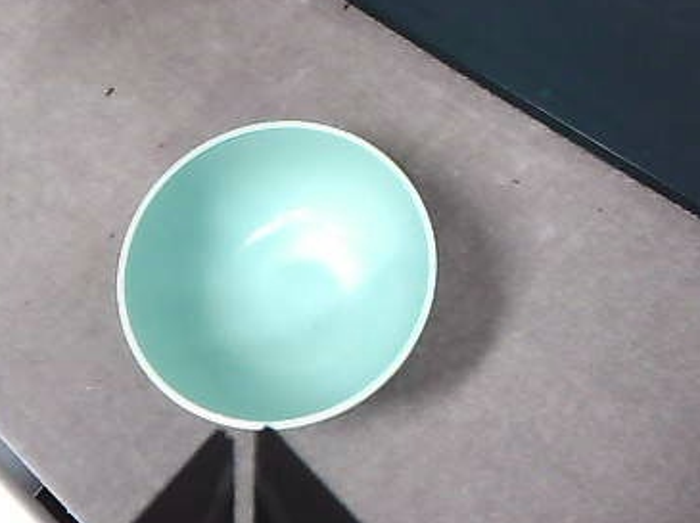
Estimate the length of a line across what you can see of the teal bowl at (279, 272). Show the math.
Actual size ~ 12.2 cm
Opposite edges: (117, 274), (434, 274)
Size in pixels = 434 - 117 = 317 px
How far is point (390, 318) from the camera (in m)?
0.338
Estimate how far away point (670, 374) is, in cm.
32.5
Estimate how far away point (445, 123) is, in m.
0.381
